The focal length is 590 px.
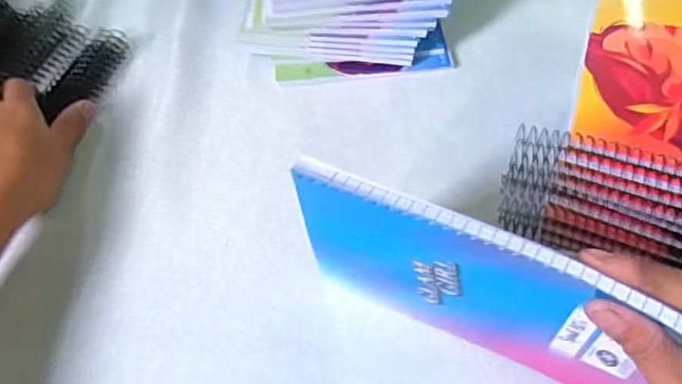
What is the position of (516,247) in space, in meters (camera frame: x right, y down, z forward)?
(0.073, 0.022, 0.248)

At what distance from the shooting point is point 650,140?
0.320 m

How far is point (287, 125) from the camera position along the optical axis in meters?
0.466

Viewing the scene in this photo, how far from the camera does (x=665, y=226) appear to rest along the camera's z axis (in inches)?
13.80

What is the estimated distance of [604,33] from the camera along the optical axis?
1.182 ft

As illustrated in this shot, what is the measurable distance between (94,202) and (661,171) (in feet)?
1.220

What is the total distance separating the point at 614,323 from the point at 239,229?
0.255 meters

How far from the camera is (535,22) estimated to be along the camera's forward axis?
1.652 feet

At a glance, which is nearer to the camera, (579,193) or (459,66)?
(579,193)

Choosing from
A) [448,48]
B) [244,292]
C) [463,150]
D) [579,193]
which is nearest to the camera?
[579,193]

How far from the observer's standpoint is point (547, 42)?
0.489 meters

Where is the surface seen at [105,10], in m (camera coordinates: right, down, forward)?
(-0.211, -0.164, 0.530)

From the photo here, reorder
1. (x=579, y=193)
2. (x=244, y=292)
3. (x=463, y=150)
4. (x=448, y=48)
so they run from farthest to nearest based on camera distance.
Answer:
(x=448, y=48) > (x=463, y=150) > (x=244, y=292) > (x=579, y=193)

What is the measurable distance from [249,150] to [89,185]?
117mm

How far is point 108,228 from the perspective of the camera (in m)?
0.429

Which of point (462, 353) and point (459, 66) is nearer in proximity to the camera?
point (462, 353)

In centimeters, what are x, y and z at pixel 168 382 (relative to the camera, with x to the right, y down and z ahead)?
(-10.1, 11.1, 37.6)

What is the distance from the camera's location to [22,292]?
410 millimetres

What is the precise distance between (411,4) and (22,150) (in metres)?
0.290

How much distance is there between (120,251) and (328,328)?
0.152 metres

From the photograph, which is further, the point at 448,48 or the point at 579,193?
the point at 448,48

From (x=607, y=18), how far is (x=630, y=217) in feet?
0.419

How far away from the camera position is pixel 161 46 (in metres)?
0.512
